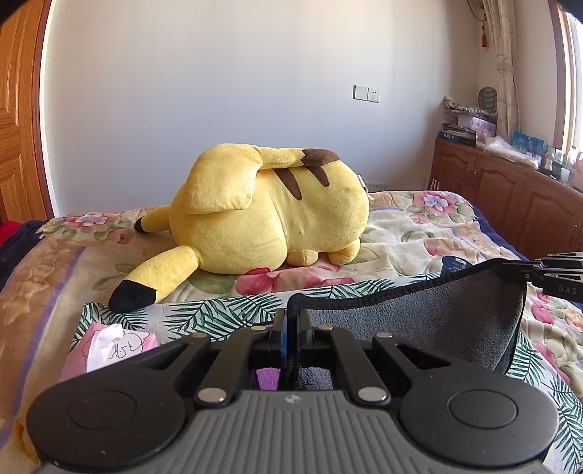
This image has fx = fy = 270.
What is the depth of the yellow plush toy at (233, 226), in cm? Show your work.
Real size: about 21.6 cm
Endpoints: (216, 145), (243, 274)
Apparent size = sqrt((243 - 216)^2 + (274 - 145)^2) = 132 px
Depth = focal length * real size / apparent size = 270 * 21.6 / 132 = 44.2 cm
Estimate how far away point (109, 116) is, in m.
0.998
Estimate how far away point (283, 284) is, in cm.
44.0
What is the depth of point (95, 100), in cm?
92.7
